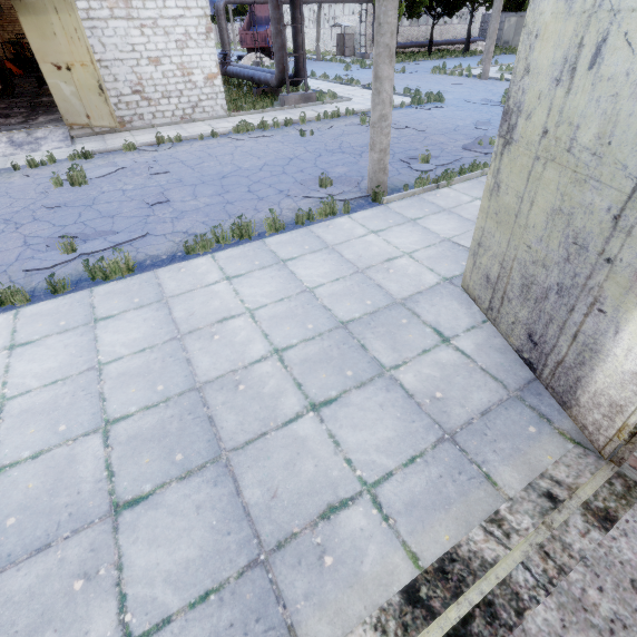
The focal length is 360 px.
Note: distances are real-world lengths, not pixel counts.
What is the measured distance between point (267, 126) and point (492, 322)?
1299cm

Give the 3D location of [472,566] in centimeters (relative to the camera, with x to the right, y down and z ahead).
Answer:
(117, 187, 274)

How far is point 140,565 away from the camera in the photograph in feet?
9.71

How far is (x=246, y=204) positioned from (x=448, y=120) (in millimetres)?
10660

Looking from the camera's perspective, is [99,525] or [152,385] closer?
[99,525]

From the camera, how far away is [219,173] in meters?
10.2

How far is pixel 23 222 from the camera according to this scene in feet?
26.7

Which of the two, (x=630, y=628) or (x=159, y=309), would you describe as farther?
(x=159, y=309)

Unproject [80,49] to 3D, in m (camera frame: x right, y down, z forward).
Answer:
(-7.95, -9.04, 11.87)

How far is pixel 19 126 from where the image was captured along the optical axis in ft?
47.6

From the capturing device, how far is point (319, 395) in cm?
409

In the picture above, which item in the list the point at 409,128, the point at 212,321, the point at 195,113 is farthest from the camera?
the point at 195,113

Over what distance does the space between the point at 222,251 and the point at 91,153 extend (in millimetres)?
8626

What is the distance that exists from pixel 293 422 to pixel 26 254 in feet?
21.6

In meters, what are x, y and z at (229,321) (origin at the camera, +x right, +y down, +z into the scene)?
(-1.26, 0.03, 5.17)

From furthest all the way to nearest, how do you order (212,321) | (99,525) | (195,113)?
(195,113) → (212,321) → (99,525)

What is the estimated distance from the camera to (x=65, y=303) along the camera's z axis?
5.70 m

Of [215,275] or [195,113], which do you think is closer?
[215,275]

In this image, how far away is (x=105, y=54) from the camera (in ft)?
44.3

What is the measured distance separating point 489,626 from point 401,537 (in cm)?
76

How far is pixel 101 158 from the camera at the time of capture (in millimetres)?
11803

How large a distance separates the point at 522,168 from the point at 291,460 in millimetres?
3824

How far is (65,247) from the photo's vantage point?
6694 millimetres
